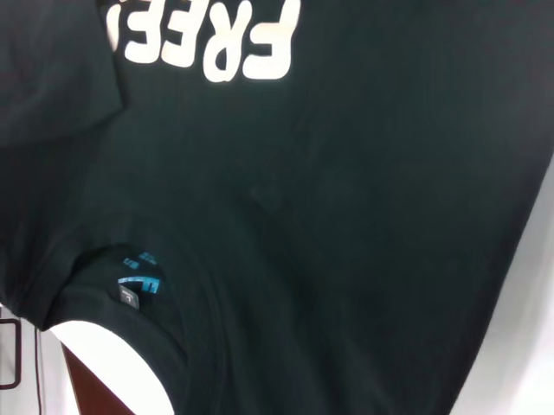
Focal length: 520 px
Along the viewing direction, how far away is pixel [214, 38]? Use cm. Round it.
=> 29
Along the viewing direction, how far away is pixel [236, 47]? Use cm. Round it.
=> 28
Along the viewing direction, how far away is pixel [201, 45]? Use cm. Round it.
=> 29
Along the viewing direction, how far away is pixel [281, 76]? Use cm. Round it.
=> 26
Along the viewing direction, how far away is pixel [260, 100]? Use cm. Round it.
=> 27
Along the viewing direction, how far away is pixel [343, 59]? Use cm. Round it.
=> 25
